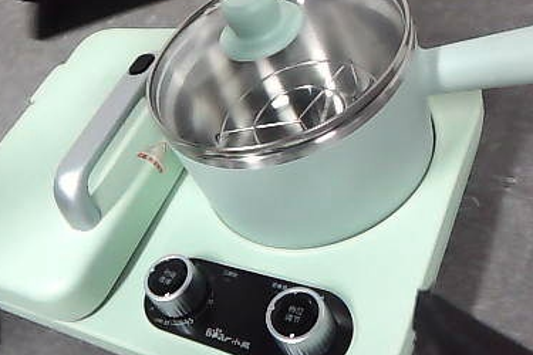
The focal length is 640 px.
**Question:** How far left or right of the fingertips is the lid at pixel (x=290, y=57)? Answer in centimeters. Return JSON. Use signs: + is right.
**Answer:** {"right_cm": 4.6}

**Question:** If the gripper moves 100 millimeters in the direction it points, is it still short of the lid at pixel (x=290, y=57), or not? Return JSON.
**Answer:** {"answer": true}

